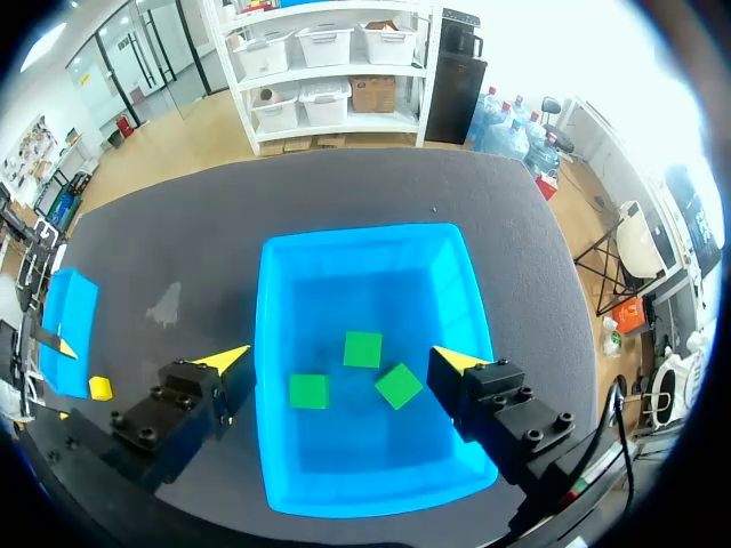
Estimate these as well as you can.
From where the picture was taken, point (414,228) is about 19.5 cm away.
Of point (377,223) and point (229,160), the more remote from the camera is point (229,160).
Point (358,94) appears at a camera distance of 121.5 cm.
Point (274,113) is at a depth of 117.3 cm.
